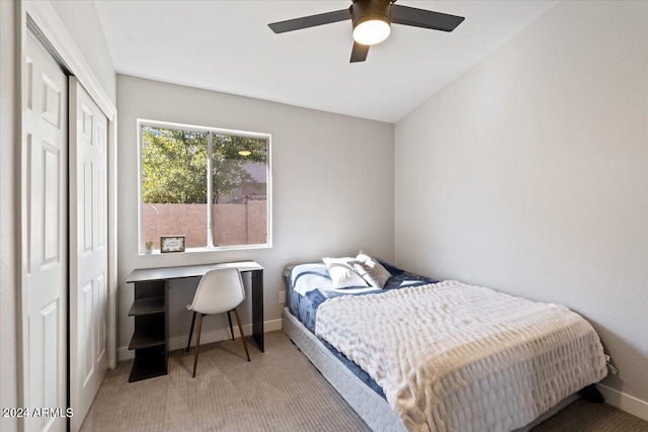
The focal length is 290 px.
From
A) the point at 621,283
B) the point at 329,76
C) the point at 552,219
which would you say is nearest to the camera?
the point at 621,283

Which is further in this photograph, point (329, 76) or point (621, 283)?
point (329, 76)

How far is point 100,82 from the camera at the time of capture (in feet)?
6.82

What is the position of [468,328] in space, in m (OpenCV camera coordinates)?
(0.91, 0.71, 1.80)

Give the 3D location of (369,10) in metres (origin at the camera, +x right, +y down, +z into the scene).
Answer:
(0.23, -1.04, 1.46)

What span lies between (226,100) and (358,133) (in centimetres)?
167

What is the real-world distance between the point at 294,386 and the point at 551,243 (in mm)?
2346

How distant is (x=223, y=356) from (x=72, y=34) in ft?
8.46

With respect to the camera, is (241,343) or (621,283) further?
(241,343)

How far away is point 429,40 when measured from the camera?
8.15 ft

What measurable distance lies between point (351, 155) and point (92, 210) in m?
2.72

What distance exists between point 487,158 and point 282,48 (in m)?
2.16

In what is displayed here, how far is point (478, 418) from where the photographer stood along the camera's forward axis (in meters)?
1.39

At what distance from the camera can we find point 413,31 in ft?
7.72

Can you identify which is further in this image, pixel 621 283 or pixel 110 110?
pixel 110 110

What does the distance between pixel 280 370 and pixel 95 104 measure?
8.16 ft

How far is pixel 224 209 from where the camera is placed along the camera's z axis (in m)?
3.08

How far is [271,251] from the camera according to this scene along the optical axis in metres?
3.23

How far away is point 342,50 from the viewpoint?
8.25 feet

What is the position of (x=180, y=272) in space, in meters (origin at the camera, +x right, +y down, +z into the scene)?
(-1.28, 0.50, 2.55)

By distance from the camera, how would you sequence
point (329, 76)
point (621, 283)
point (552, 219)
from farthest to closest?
point (329, 76) → point (552, 219) → point (621, 283)

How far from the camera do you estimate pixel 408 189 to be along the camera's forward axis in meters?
3.79

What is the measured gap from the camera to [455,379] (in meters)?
1.39
